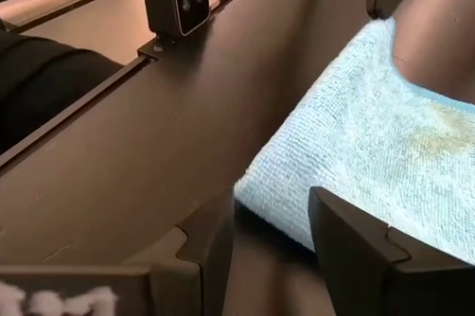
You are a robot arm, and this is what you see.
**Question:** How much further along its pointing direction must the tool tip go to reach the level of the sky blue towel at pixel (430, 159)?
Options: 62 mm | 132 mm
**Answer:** 62 mm

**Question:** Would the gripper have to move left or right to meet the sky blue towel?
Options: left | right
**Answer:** right

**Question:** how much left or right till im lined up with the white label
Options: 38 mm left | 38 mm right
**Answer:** 38 mm left

